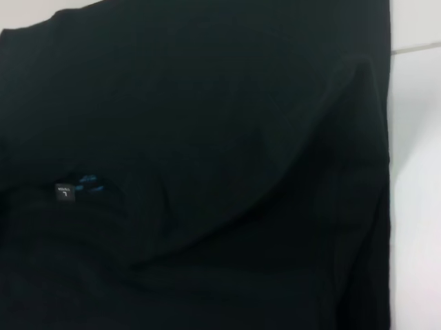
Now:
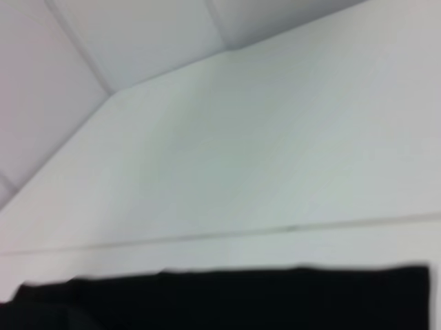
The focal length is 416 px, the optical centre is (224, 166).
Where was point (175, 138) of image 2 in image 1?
out of view
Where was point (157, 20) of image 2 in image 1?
out of view
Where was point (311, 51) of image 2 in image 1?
out of view
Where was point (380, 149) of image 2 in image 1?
out of view
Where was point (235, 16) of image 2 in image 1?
out of view
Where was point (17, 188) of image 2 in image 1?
out of view
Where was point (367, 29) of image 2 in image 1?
out of view
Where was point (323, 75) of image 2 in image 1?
out of view
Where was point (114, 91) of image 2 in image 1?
out of view
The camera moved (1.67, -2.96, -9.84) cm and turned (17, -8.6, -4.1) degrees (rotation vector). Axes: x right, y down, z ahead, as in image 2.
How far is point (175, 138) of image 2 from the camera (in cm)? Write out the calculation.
In image 1: out of view, so can't triangulate
Depth ≈ 76.0 cm
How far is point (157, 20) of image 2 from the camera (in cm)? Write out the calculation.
In image 1: out of view, so can't triangulate
Depth ≈ 100.0 cm
